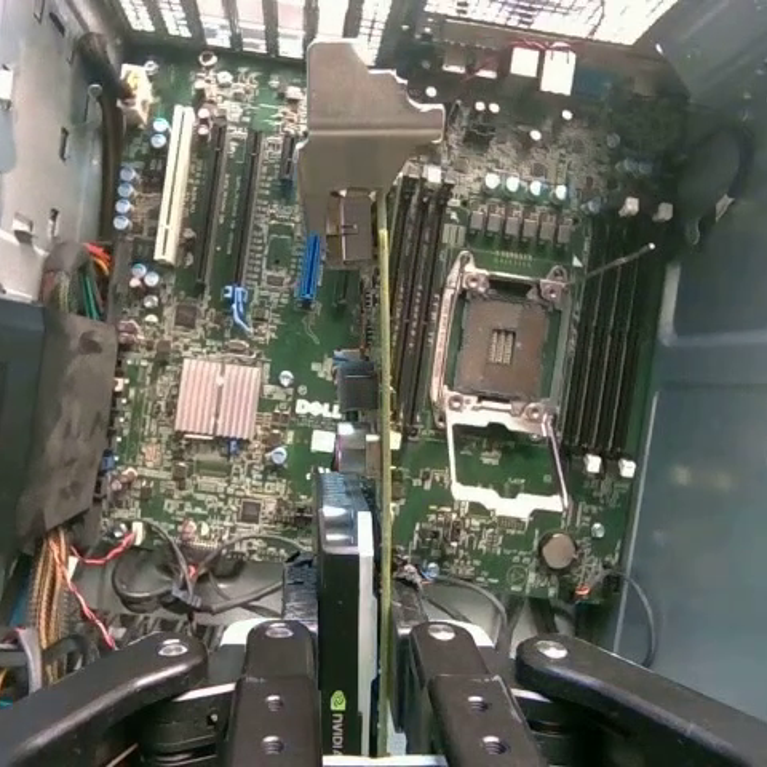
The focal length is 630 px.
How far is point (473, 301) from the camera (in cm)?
36.4
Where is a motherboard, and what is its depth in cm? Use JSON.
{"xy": [523, 307], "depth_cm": 36.5}
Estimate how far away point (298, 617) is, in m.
0.12
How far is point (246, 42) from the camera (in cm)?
34.5
